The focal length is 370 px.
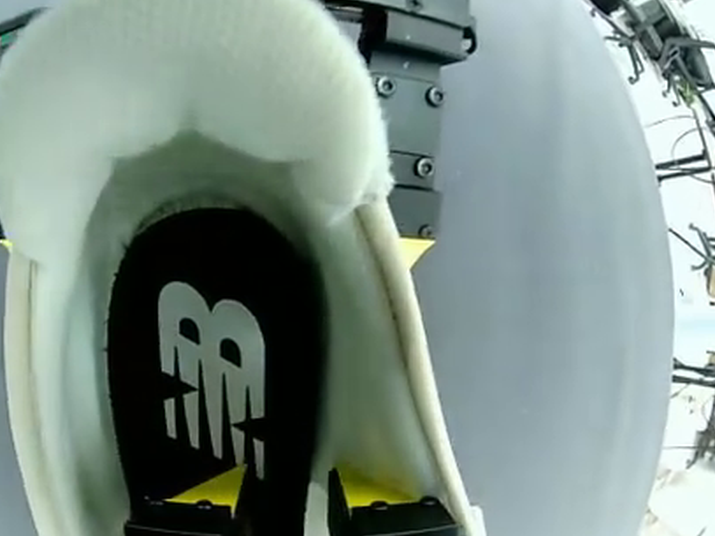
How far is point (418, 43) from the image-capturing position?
0.077 metres

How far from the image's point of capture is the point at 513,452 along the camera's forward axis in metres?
0.179

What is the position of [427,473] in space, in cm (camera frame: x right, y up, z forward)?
(1.9, -4.9, 8.0)

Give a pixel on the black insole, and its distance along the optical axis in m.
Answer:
[211, 352], 0.090 m

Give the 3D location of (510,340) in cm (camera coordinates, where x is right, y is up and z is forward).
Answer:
(8.1, -3.5, 18.1)

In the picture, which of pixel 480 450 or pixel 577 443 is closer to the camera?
pixel 480 450

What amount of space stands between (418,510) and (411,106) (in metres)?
0.100

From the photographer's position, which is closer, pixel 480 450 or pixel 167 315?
pixel 167 315

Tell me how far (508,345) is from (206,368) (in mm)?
151

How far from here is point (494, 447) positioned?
6.82 inches

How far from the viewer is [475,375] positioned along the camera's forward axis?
171mm

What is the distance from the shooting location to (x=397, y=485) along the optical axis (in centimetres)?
8.5

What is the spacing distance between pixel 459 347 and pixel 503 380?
3.6 cm

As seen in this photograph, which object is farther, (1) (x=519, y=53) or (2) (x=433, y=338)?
(1) (x=519, y=53)

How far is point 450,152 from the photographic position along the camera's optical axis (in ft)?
0.590

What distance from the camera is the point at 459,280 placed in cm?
17.2

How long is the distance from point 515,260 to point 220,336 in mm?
157

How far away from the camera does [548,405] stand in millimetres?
191
